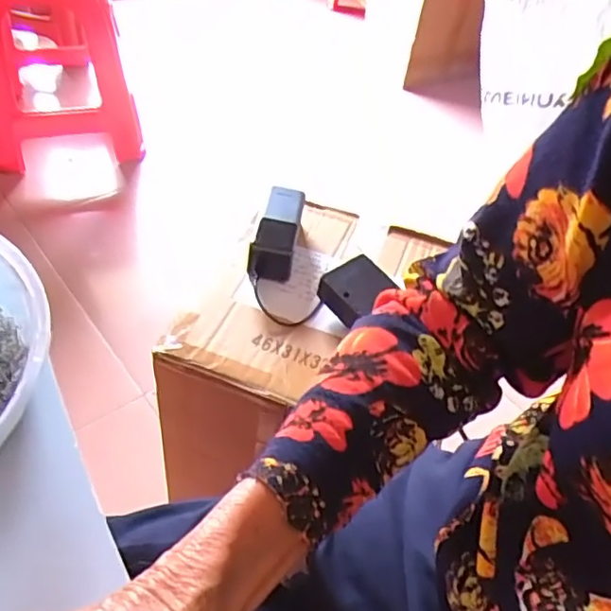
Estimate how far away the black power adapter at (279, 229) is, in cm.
72.1
